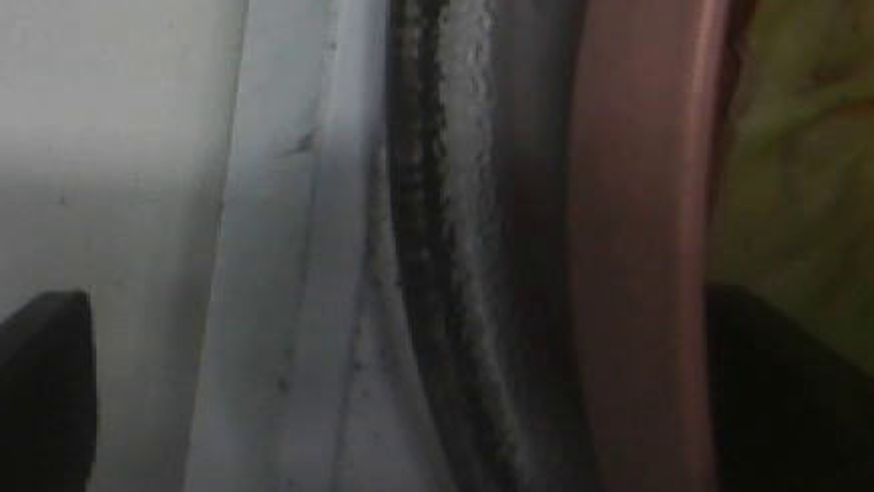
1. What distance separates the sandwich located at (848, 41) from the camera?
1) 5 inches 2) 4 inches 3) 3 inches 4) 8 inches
1
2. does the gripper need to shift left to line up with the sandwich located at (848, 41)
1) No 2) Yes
1
